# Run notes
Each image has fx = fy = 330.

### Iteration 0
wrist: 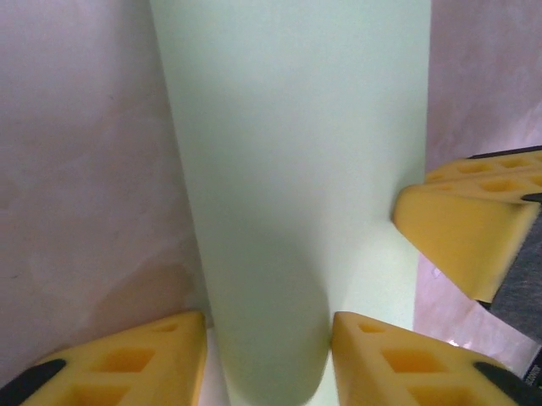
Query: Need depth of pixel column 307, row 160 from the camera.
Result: 87 millimetres.

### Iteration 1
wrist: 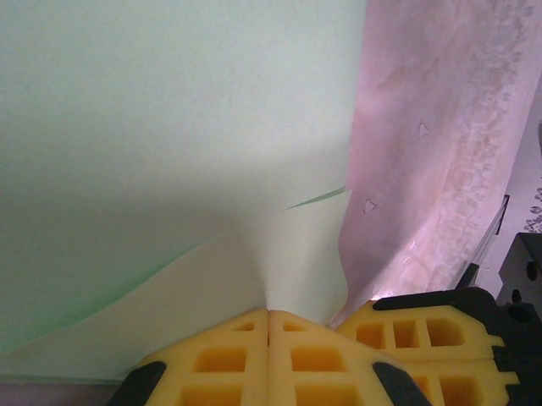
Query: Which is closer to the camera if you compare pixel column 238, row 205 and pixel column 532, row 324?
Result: Pixel column 238, row 205 is the nearer one.
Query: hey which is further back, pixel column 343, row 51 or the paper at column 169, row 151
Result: pixel column 343, row 51
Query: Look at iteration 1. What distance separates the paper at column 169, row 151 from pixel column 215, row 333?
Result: approx 43 millimetres
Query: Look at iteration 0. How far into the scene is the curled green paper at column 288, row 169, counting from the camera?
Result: The depth is 84 millimetres.
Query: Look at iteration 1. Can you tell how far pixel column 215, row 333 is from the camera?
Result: Estimated at 76 millimetres.
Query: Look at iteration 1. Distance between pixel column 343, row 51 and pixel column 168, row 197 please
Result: My estimate is 62 millimetres.
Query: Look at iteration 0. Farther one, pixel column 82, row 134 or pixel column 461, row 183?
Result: I think pixel column 461, row 183.
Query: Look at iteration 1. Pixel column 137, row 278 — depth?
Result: Depth: 60 millimetres.
